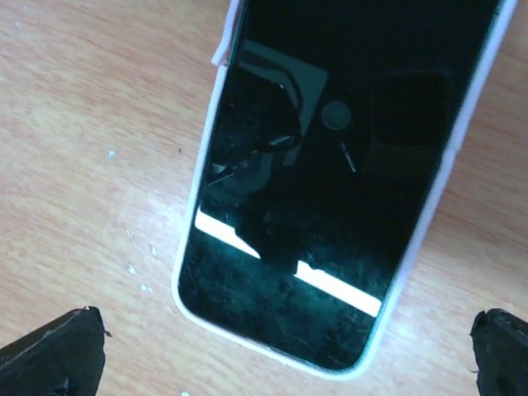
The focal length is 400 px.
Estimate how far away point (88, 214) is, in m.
0.161
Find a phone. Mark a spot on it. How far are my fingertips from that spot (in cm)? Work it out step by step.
Where the fingertips would meet: at (287, 331), depth: about 9.5 cm
Phone: at (361, 47), depth: about 11.7 cm
Forward = object depth - fingertip depth = 11.7 - 9.5 = 2.2 cm
Right of the fingertips: about 2.2 cm
Down from the fingertips: about -7.5 cm
Total distance = sqrt(forward^2 + right^2 + down^2) = sqrt(2.2^2 + 2.2^2 + (-7.5)^2) = 8.1 cm
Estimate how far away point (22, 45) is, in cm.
15.3
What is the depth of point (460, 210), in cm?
12.9
